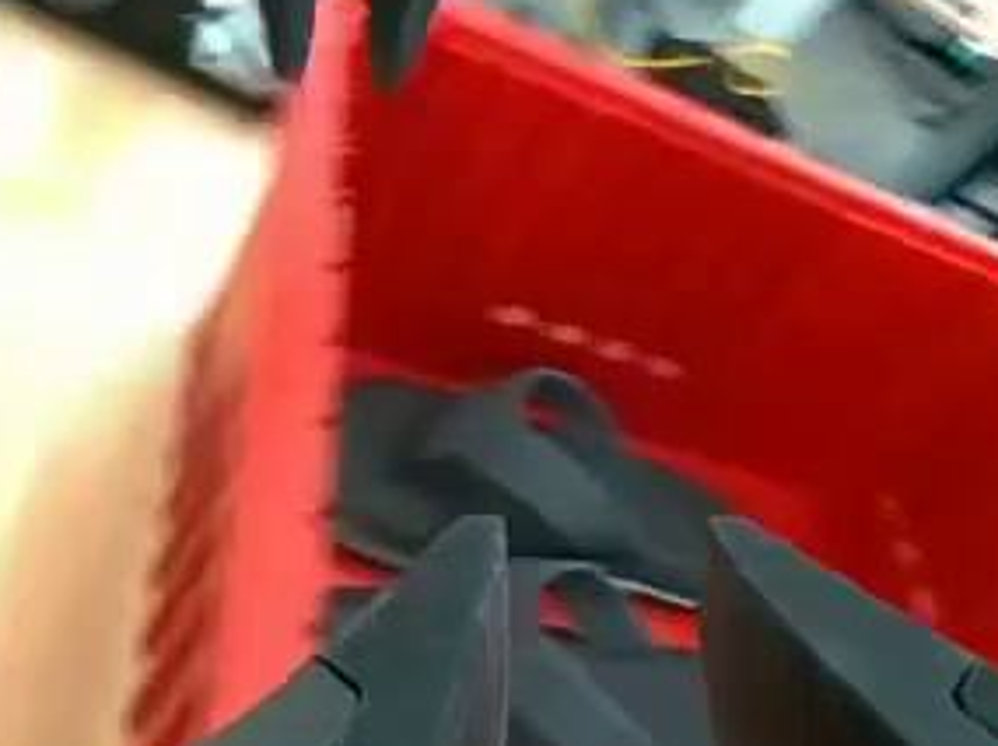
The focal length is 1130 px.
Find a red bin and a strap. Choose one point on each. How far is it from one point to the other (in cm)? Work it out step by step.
Red bin: at (527, 218), depth ≈ 55.4 cm
Strap: at (541, 467), depth ≈ 53.4 cm
Gap across the image ≈ 12.0 cm
Depth gap = 55.4 - 53.4 = 2.0 cm
Straight-line distance = sqrt(gap across the image^2 + depth gap^2) = sqrt(12.0^2 + 2.0^2) = 12.2 cm
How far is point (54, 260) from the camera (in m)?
0.551
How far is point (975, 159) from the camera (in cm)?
341.3
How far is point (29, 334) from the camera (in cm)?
51.6
